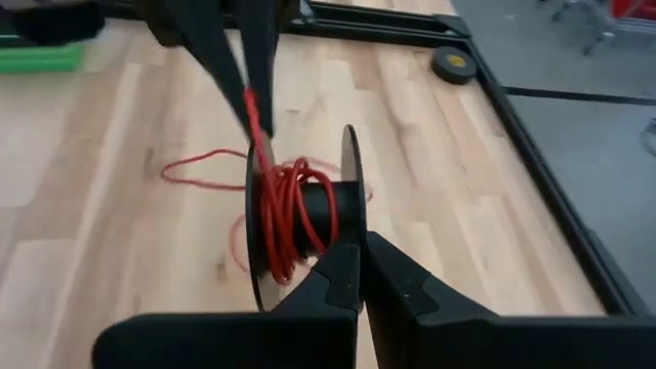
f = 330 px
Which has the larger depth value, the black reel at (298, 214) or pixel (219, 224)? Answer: Probably pixel (219, 224).
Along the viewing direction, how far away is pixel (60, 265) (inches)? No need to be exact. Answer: It's about 11 in away.
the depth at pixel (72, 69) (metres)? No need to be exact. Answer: Maybe 0.40 m.
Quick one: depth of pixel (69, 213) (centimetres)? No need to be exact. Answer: I'd estimate 31 cm.
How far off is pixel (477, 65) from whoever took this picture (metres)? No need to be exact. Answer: I'd say 0.57 m.
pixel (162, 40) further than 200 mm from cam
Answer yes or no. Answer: no
